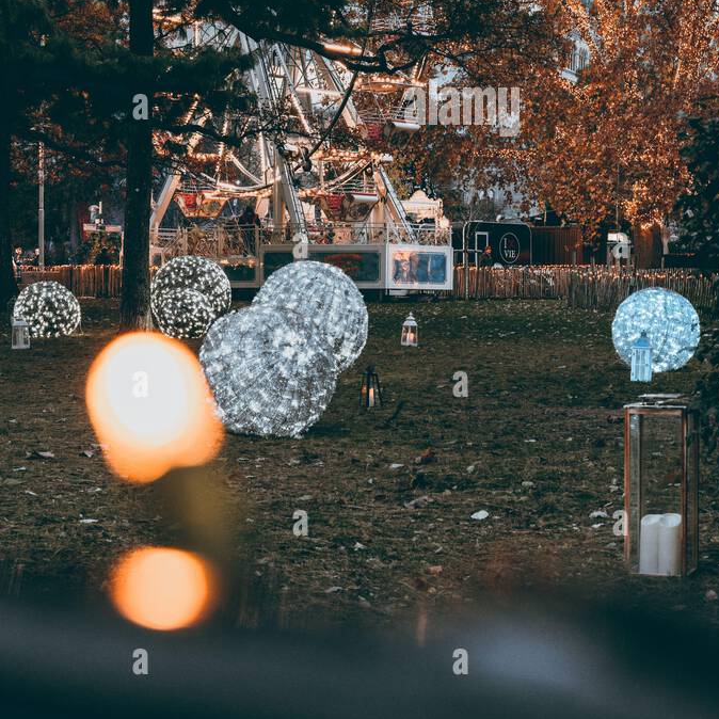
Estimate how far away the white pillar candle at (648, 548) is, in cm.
782.4
